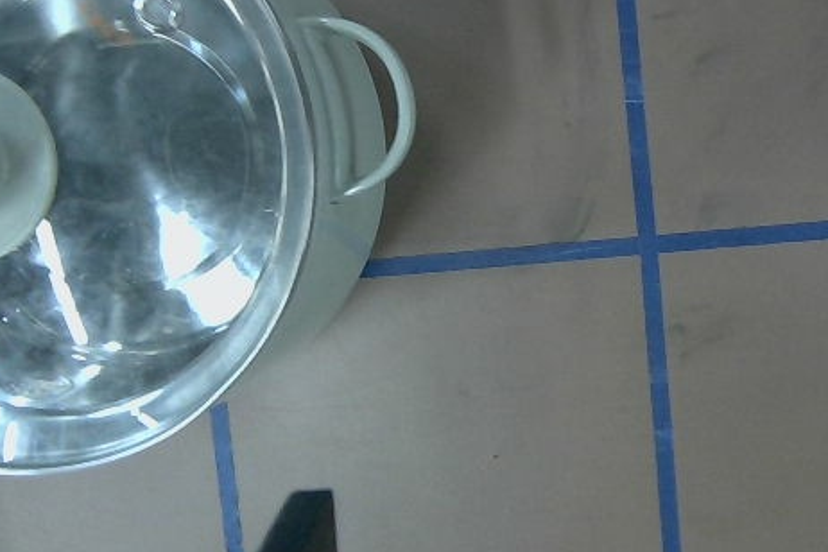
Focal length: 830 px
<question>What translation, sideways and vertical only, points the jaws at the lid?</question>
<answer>Pointing the fingers straight at the lid calls for a shift of 179 mm left and 49 mm up.</answer>
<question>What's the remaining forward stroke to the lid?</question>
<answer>Moving straight along its axis, the tool tip reaches the level of the lid after 194 mm.</answer>
